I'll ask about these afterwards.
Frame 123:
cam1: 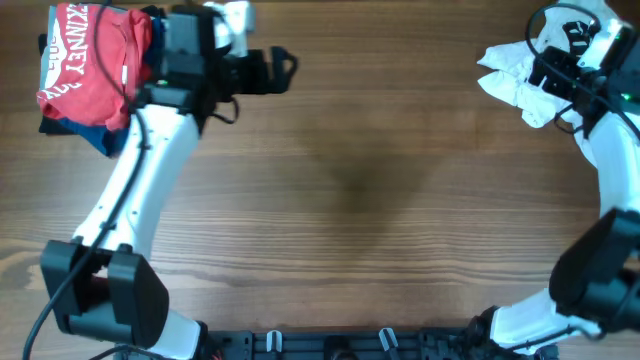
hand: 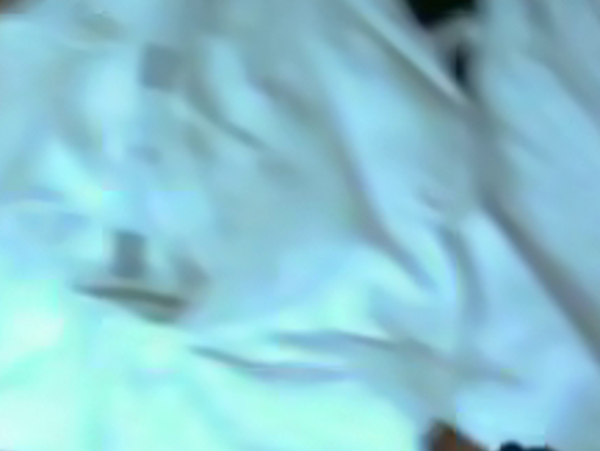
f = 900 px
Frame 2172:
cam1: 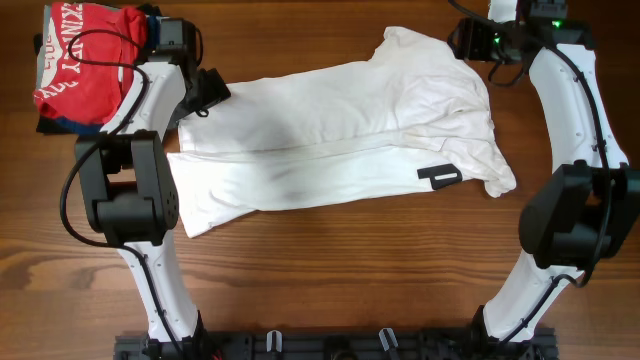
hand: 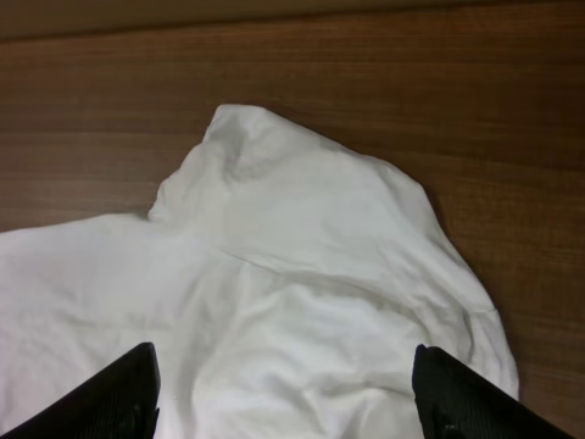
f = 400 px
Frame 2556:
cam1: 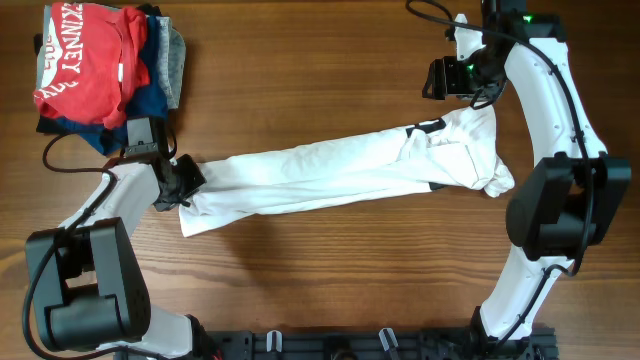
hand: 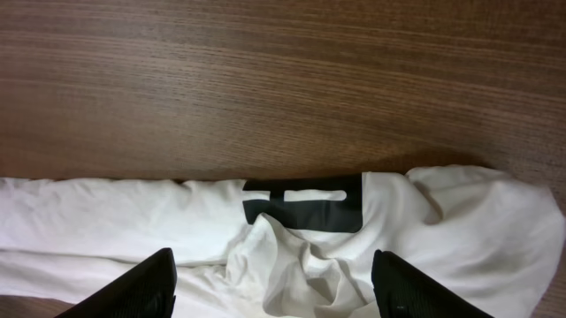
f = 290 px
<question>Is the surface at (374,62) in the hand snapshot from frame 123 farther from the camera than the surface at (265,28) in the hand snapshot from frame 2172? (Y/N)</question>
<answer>N</answer>
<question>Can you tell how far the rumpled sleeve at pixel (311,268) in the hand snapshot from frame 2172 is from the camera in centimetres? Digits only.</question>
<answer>27.1</answer>
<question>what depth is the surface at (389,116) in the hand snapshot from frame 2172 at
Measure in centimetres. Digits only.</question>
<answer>28.0</answer>
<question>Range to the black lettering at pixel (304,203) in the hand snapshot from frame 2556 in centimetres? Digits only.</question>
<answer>20.3</answer>
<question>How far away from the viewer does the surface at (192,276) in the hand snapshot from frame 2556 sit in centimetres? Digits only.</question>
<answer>25.4</answer>
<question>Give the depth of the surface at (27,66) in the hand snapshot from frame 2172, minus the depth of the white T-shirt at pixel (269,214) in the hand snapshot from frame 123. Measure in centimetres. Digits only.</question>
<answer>11.0</answer>
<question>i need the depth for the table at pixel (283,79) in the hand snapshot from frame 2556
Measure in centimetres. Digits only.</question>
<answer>20.7</answer>
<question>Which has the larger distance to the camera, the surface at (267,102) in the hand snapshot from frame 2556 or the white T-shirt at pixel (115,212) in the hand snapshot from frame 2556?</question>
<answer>white T-shirt at pixel (115,212) in the hand snapshot from frame 2556</answer>
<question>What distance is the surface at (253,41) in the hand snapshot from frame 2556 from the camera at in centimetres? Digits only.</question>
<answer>20.7</answer>
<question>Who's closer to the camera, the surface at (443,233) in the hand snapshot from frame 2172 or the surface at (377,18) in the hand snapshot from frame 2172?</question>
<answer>surface at (443,233) in the hand snapshot from frame 2172</answer>
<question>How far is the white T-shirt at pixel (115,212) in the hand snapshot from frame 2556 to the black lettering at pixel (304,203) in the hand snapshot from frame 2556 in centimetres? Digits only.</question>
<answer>17.9</answer>
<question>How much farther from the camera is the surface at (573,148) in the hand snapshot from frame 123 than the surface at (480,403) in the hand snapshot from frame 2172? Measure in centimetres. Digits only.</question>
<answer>21.7</answer>
